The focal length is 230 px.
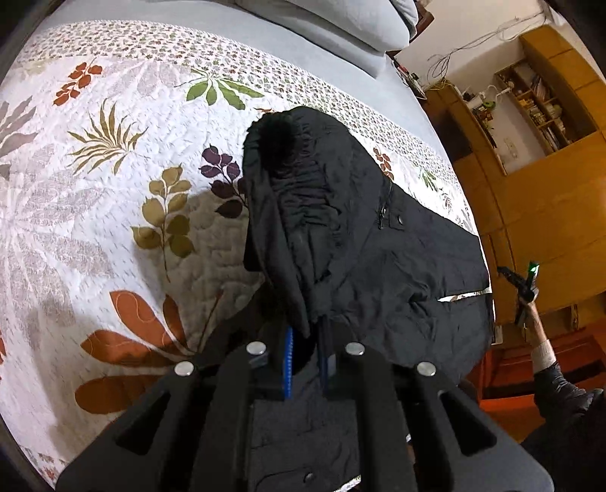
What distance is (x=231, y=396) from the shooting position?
0.182 ft

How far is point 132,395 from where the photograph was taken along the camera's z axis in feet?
0.35

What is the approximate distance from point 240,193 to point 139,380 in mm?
193

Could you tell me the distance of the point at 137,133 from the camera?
0.17 metres

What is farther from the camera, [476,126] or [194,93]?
[476,126]

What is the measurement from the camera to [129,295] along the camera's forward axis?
0.440 ft

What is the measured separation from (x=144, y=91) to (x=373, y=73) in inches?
36.67

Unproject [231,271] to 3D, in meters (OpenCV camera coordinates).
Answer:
(-0.063, 0.016, 0.192)

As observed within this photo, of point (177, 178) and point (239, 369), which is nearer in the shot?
point (239, 369)

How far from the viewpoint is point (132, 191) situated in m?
0.16

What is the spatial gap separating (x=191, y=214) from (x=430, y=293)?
0.39 meters

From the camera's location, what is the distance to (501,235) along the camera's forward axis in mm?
1404

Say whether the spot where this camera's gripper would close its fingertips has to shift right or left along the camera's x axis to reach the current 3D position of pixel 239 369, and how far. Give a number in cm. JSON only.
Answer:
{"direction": "left", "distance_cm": 2.1}

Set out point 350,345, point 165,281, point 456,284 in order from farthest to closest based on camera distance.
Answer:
point 456,284
point 165,281
point 350,345

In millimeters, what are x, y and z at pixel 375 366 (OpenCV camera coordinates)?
(24, 38, 69)

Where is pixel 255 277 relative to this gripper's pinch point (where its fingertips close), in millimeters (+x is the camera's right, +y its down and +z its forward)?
(-44, -13, 72)

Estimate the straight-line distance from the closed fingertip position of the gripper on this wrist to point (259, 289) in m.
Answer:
0.08

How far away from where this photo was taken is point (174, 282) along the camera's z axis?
6.28 inches

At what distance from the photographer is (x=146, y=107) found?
0.610ft

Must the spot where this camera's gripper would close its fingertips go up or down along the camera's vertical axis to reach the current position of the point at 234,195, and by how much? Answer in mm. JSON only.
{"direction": "up", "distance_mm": 92}

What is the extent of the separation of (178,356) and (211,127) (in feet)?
0.81

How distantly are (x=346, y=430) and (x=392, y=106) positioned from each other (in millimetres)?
968

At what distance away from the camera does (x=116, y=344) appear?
0.382 feet

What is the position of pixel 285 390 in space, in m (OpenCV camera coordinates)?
(-0.006, 0.045, 0.067)

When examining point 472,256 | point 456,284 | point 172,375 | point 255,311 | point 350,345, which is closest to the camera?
point 172,375

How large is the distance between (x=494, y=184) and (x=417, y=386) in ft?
7.27

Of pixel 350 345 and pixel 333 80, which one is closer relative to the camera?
pixel 350 345
